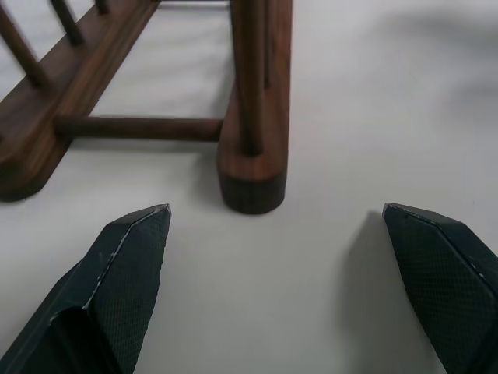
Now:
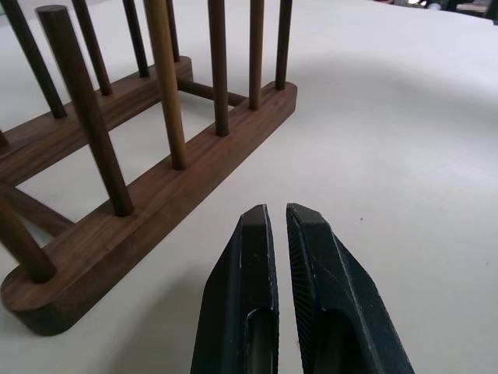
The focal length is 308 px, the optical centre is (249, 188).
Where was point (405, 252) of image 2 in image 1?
out of view
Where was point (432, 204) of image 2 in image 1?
out of view
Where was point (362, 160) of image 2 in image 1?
out of view
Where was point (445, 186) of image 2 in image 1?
out of view
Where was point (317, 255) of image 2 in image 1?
on the gripper
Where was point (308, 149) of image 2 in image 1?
out of view
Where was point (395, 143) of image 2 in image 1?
out of view
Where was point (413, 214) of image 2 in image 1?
out of view
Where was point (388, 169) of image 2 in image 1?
out of view
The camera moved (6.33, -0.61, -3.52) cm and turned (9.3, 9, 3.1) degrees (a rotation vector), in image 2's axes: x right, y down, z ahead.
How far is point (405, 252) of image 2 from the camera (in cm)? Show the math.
Same point in image 1: out of view, so can't triangulate
Depth by eye ≈ 14.4 cm
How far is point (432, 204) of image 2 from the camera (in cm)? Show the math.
Same point in image 1: out of view, so can't triangulate
Depth by eye ≈ 16.7 cm
